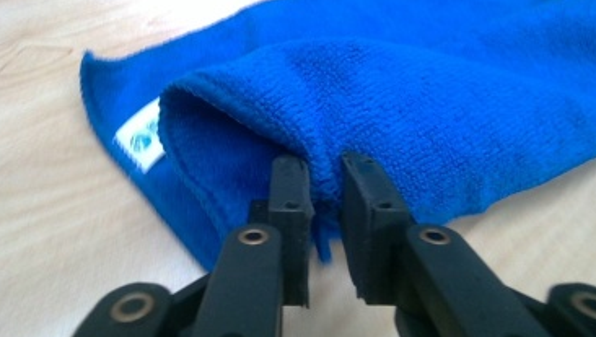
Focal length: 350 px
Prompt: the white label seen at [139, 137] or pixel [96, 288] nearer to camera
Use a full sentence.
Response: The white label seen at [139, 137] and pixel [96, 288] differ in depth, and the closer of them is pixel [96, 288].

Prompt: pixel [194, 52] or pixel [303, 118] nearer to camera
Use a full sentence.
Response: Pixel [194, 52] and pixel [303, 118] differ in depth, and the closer of them is pixel [303, 118].

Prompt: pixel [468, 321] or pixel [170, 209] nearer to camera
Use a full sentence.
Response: Pixel [468, 321] and pixel [170, 209] differ in depth, and the closer of them is pixel [468, 321].

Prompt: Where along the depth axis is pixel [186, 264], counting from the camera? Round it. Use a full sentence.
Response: Pixel [186, 264] is at a depth of 0.12 m.

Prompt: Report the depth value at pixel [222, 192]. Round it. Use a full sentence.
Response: The range from the camera to pixel [222, 192] is 0.11 m.

